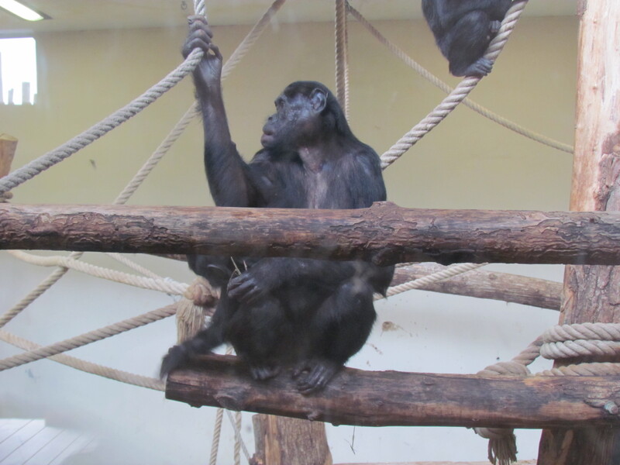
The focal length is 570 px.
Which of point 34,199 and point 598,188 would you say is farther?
point 34,199

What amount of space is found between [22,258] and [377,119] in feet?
8.64

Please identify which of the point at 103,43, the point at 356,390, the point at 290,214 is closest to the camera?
the point at 290,214

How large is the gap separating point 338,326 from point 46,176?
10.9 ft

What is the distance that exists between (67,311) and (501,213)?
4100mm

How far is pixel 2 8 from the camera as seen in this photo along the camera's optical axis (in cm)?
400

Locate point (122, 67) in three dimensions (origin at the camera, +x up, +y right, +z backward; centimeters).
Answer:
(122, -139, -425)

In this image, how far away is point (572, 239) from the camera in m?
1.32

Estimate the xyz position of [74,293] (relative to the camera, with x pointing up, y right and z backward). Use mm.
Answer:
(-489, -1899, -4602)

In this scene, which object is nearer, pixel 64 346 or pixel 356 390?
pixel 356 390

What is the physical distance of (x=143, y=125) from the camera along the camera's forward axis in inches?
168

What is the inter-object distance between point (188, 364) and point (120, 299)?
284cm

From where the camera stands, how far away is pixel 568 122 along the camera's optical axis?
4445mm

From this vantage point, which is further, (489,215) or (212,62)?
(212,62)

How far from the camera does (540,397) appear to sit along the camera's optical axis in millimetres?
1806

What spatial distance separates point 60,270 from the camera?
3.01 meters

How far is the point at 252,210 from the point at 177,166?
295cm

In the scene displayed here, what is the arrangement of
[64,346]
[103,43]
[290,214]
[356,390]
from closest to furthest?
[290,214]
[356,390]
[64,346]
[103,43]

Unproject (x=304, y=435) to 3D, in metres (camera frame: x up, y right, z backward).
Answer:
(-1.11, -0.03, -3.14)

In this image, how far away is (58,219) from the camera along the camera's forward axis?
1237 millimetres

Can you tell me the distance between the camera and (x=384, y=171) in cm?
439

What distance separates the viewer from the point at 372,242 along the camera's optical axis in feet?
4.30

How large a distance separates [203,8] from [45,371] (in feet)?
12.2
